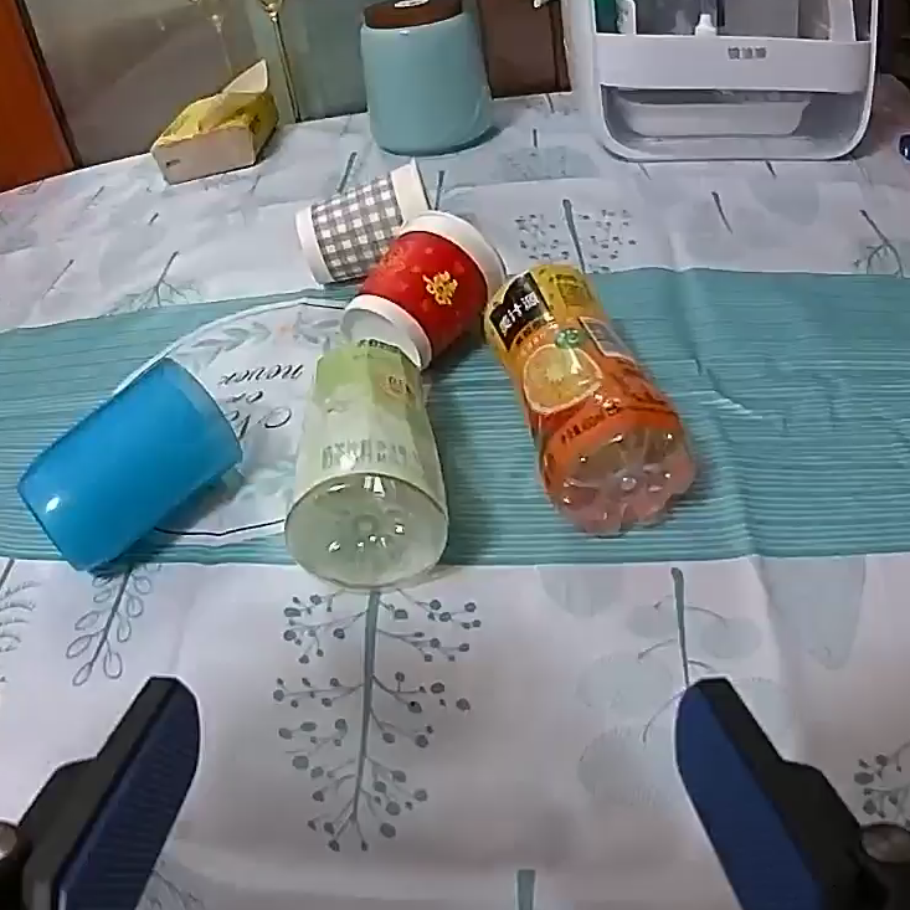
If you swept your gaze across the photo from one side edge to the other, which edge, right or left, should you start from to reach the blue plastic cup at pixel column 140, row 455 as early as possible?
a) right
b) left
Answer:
b) left
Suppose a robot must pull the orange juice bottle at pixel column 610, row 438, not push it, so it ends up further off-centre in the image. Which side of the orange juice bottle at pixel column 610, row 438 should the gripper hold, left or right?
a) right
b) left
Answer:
a) right
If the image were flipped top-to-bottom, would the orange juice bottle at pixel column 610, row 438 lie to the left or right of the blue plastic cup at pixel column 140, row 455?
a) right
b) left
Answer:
a) right
